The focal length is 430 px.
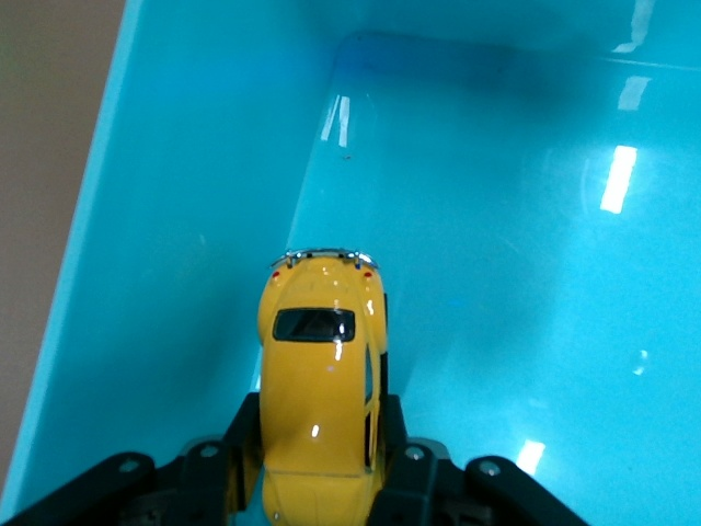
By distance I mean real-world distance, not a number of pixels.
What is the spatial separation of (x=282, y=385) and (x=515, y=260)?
100 mm

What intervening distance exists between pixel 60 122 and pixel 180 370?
0.585 feet

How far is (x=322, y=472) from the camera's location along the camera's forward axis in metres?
0.132

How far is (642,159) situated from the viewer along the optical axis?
0.509 feet

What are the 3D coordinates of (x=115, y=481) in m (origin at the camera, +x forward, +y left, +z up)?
(0.102, 0.058, -0.053)

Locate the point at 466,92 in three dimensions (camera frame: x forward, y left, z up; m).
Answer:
(0.173, -0.046, 0.070)

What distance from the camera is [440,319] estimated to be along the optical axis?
171 millimetres

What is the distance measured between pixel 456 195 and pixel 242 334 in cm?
10.4

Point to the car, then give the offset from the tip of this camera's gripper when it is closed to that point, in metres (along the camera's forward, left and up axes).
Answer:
(321, 378), offset (-0.032, -0.001, 0.024)

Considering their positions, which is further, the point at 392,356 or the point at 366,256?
the point at 392,356

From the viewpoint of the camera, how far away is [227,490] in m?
0.099

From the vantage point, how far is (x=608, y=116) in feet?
0.520

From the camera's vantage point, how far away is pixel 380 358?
14.6 centimetres

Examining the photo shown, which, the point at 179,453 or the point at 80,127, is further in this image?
the point at 80,127

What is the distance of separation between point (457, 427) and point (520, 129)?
0.396ft

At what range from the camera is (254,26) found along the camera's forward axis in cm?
13.1

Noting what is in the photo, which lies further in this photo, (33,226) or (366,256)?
(33,226)

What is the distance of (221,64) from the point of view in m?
0.123
